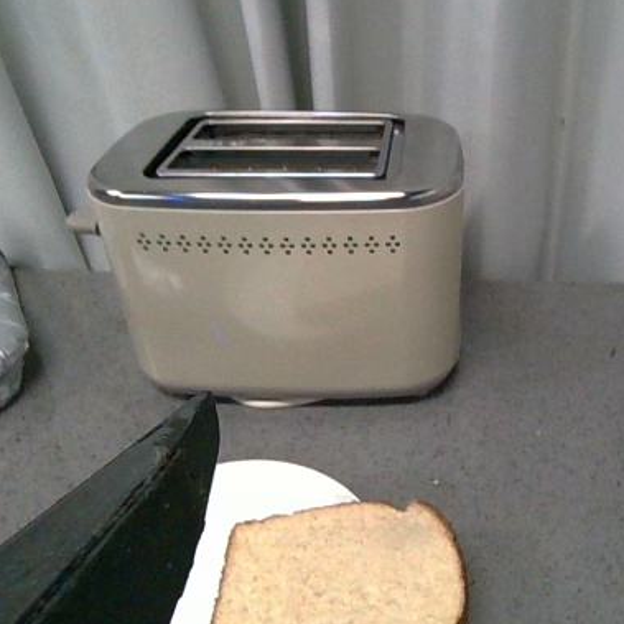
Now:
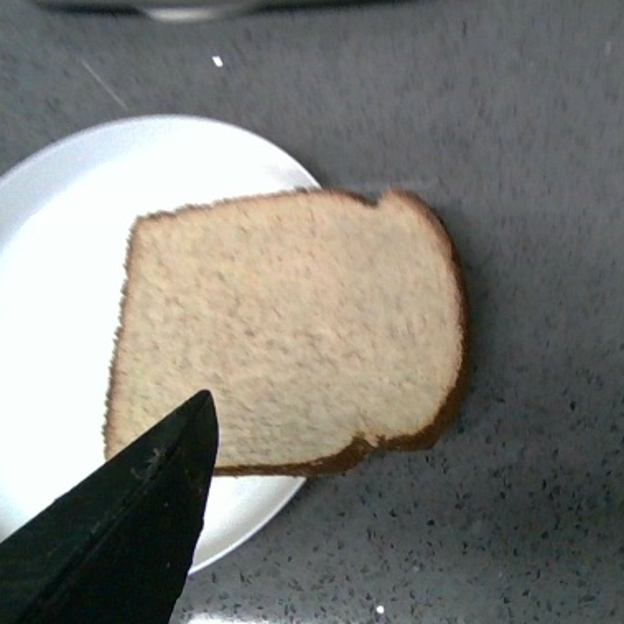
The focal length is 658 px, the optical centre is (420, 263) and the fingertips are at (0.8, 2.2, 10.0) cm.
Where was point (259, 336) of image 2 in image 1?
[324, 596]
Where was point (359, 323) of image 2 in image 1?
[395, 583]
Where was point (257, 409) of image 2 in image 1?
out of view
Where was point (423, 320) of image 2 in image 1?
[437, 578]
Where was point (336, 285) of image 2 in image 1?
[379, 560]
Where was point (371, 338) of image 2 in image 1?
[403, 591]
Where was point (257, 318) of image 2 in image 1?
[323, 585]
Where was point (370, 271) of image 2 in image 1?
[401, 550]
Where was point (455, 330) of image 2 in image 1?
[459, 582]
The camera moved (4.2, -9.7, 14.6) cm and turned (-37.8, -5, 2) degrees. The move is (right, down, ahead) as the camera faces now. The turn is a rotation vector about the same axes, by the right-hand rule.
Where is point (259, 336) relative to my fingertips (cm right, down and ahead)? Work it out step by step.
In image 1: (324, 596)
Lens distortion: small
Corrected for the turn = (324, 596) rotated by (37.8, 5, -2) degrees = (393, 137)
Parallax in y = 137 - 336 = -199 px
Pixels from centre = 137 - 263 = -126 px
Depth = (focal length * move down - pixels from centre * move ahead) / parallax = (658 * (-9.7) - (-126) * 14.6) / (-199) = (-6382.6 - (-1839.6)) / (-199) = -4543 / (-199) = 22.8 cm
Right of the camera = (x - centre x) * depth / focal length = (259 - 420) * 22.8 / 658 = -5.6 cm
Down from the camera = (y - centre y) * depth / focal length = (336 - 263) * 22.8 / 658 = 2.5 cm
From the fingertips = (right, down, depth) - fingertips = (-5.6, 2.5, 22.8) - (0.8, 2.2, 10.0) = (-6.4, 0.3, 12.8) cm
If I closed now, would that point be between the fingertips? no
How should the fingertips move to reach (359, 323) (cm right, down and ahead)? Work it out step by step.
In image 1: (395, 583)
Lens distortion: small
Corrected for the turn = (395, 583) rotated by (37.8, 5, -2) degrees = (457, 124)
Parallax in y = 124 - 323 = -199 px
Pixels from centre = 124 - 263 = -139 px
Depth = (focal length * move down - pixels from centre * move ahead) / parallax = (658 * (-9.7) - (-139) * 14.6) / (-199) = (-6382.6 - (-2029.4)) / (-199) = -4353.2 / (-199) = 21.9 cm
Right of the camera = (x - centre x) * depth / focal length = (359 - 420) * 21.9 / 658 = -2.0 cm
Down from the camera = (y - centre y) * depth / focal length = (323 - 263) * 21.9 / 658 = 2.0 cm
From the fingertips = (right, down, depth) - fingertips = (-2.0, 2.0, 21.9) - (0.8, 2.2, 10.0) = (-2.8, -0.2, 11.9) cm
If I closed now, would that point be between the fingertips? no
